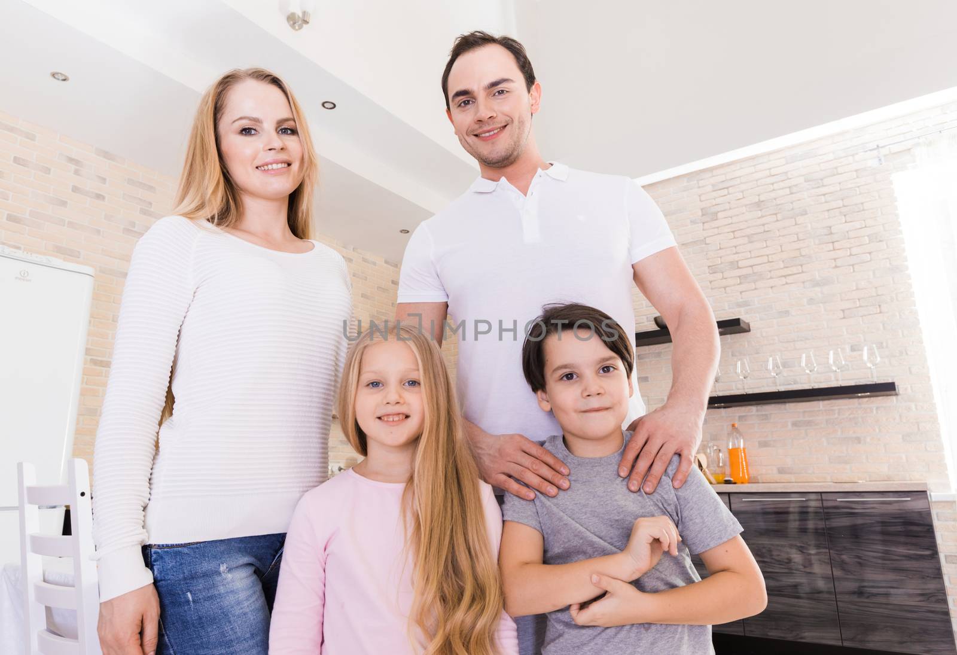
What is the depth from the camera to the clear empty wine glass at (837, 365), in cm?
423.8
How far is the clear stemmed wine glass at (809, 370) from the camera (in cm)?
432.8
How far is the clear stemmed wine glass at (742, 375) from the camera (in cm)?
450.4
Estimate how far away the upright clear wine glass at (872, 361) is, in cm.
413.3
